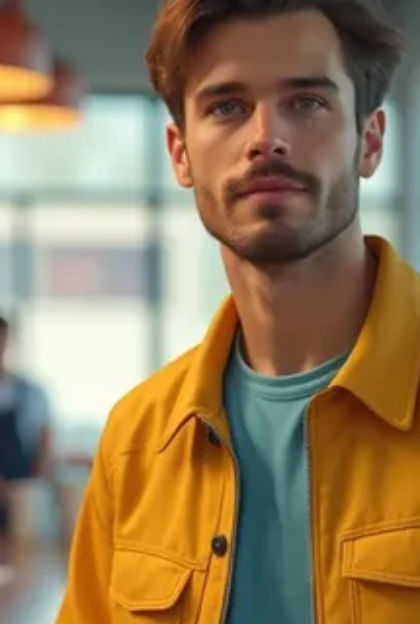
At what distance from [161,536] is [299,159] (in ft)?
1.21

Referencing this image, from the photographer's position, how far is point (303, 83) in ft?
5.08

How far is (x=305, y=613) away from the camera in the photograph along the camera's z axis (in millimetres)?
1494

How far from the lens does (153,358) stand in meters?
9.44

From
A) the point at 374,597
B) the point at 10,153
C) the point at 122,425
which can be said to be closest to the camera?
the point at 374,597

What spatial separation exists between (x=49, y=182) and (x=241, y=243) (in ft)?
26.1

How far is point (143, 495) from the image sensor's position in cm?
164

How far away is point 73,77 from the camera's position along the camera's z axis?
17.8 feet

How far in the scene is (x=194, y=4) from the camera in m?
1.56

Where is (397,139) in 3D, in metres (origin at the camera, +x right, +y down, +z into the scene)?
(0.97, -0.89, 9.02)

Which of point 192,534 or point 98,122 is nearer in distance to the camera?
point 192,534

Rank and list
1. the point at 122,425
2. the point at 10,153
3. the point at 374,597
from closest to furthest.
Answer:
the point at 374,597
the point at 122,425
the point at 10,153

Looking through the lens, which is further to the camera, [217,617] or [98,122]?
[98,122]

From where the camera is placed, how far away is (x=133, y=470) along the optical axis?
166 centimetres

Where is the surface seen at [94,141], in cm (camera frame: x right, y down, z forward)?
(-62, -91, 940)

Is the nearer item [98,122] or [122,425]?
[122,425]

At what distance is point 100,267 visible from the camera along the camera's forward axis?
9.47 m

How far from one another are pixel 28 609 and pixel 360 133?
9.33 ft

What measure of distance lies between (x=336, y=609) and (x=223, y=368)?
0.29 meters

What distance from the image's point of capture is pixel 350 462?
58.8 inches

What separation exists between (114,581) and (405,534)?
32 cm

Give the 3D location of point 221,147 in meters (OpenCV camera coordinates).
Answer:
(0.01, -0.14, 1.54)

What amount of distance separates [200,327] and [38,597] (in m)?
5.12
